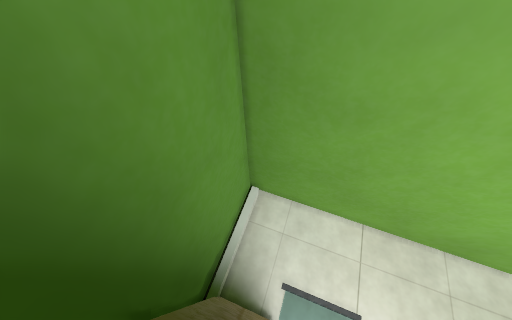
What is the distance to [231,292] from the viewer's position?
1347mm

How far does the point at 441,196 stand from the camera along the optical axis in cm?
98.6

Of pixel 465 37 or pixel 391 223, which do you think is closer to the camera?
pixel 465 37

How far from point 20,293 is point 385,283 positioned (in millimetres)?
1805

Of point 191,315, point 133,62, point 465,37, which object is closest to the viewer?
point 133,62

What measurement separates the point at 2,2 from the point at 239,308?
4.889 ft

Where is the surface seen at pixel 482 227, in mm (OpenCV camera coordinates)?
(1268, 378, 1073)

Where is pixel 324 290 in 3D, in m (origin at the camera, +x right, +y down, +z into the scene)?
(0.482, 0.918, 1.348)

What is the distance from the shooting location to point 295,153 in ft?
3.698

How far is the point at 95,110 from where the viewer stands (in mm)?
306

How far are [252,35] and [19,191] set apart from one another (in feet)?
2.287

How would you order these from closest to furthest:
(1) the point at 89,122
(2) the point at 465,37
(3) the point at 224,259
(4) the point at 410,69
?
1. (1) the point at 89,122
2. (2) the point at 465,37
3. (4) the point at 410,69
4. (3) the point at 224,259

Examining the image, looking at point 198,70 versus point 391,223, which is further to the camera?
point 391,223

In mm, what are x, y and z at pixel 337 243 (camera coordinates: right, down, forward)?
(642, 658, 1510)

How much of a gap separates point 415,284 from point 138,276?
1.769 m

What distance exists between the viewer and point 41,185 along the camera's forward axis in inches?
10.51

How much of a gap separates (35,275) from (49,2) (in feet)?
1.244

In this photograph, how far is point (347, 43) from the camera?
1.922ft

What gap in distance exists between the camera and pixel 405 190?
1048 millimetres

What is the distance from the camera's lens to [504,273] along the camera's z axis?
4.566ft

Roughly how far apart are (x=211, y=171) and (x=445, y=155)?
96.7 centimetres

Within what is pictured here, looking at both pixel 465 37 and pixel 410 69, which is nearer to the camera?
pixel 465 37

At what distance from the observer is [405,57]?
22.17 inches
